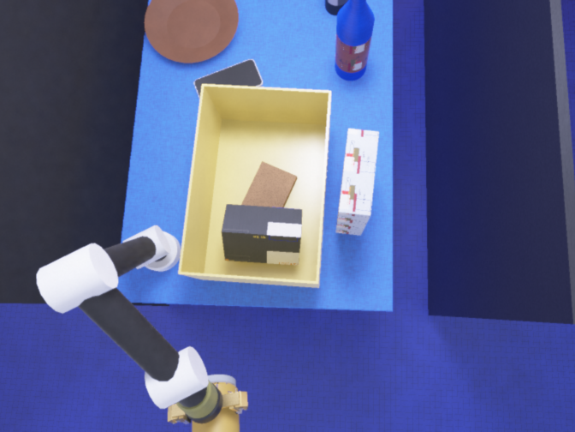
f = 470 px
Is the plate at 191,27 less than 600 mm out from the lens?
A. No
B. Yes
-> A.
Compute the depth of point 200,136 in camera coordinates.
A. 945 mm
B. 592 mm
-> A.
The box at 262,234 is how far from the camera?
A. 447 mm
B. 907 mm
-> B.
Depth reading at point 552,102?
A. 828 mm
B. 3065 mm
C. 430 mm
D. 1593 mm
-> A.
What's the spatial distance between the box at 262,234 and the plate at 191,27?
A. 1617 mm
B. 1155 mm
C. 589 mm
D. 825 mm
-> C.
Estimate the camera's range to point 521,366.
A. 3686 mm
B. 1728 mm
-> B.
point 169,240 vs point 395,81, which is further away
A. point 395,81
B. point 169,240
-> A.
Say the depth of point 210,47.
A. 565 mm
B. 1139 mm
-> B.
